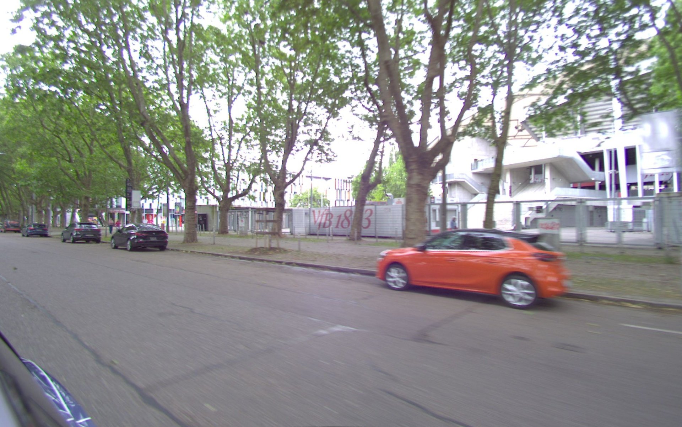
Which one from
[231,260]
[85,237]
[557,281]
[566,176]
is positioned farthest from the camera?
[566,176]

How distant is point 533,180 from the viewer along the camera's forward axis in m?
70.9

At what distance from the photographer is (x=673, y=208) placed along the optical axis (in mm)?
18693

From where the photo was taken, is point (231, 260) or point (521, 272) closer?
point (521, 272)

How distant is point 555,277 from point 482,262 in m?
1.20

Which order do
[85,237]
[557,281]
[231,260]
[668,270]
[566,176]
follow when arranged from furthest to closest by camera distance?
[566,176]
[85,237]
[231,260]
[668,270]
[557,281]

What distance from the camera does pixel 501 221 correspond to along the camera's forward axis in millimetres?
50233

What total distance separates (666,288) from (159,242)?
63.6ft

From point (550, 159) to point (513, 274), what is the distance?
183 feet

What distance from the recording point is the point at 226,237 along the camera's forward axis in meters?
30.0

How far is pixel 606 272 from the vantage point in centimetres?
996

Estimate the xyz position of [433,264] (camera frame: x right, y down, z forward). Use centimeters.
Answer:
(207, 107, 750)

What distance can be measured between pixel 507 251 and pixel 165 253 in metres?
15.8

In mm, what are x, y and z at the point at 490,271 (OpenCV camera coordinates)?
(2940, 1095, 6737)

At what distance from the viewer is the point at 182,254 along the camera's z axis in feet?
56.7

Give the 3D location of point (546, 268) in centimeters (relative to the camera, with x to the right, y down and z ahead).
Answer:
(367, 95, 618)

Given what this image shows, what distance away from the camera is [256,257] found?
586 inches

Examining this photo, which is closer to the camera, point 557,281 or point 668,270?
point 557,281

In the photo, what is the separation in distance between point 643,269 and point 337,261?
9.70 m

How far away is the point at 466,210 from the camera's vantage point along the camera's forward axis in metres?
23.8

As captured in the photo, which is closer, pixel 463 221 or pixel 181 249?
pixel 181 249

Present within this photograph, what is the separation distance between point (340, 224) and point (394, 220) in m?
5.48

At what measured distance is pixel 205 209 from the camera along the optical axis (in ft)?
150
